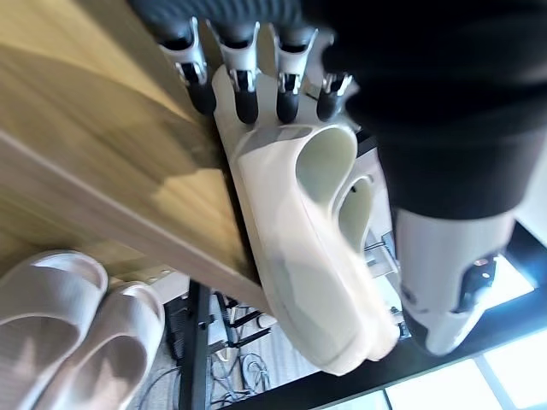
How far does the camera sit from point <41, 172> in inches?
3.5

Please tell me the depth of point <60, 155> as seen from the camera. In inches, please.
3.6

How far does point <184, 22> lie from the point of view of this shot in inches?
3.4

